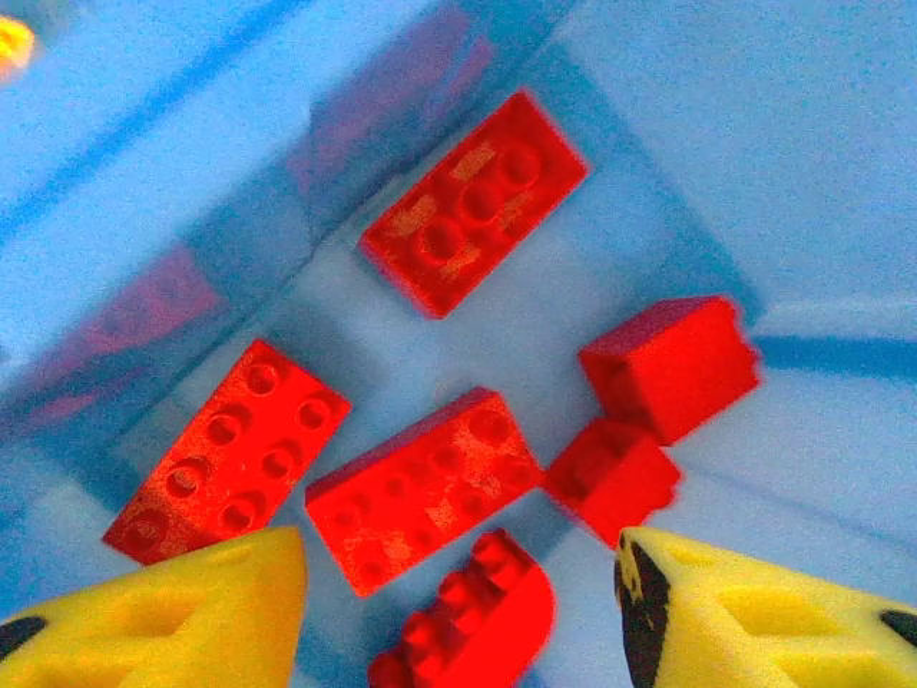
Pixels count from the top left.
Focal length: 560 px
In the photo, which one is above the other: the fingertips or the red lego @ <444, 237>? the red lego @ <444, 237>
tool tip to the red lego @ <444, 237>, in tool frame left by 4 millimeters; up by 30 millimeters; forward by 87 millimeters
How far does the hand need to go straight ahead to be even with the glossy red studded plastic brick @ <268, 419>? 56 millimeters
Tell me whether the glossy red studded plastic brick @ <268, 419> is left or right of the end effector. left
